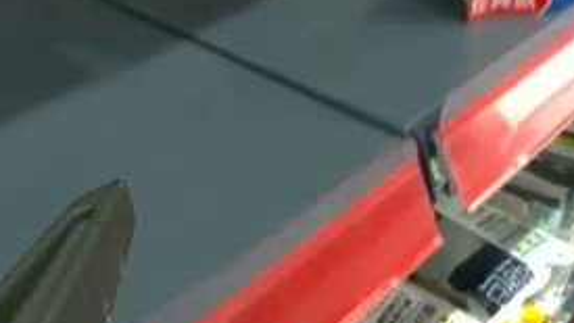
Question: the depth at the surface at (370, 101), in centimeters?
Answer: Looks like 30.5 centimeters.

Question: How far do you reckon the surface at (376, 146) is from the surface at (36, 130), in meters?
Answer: Roughly 0.151 meters in a straight line.

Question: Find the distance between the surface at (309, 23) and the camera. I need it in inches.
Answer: That's 14.8 inches.

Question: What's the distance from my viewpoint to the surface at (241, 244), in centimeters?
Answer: I'd estimate 23.9 centimeters.

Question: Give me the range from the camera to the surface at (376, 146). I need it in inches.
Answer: I'd estimate 10.9 inches.

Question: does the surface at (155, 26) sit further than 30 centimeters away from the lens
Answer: yes

